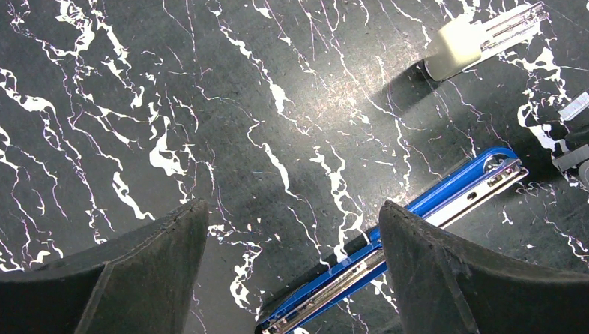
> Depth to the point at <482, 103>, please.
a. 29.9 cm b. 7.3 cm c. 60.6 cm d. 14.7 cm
a.
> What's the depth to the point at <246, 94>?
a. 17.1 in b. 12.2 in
b.
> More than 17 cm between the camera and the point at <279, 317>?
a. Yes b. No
a.
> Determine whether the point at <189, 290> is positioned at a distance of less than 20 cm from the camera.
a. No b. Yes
b.
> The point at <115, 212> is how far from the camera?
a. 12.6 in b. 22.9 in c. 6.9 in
a.
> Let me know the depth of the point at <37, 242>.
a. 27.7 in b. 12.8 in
b.
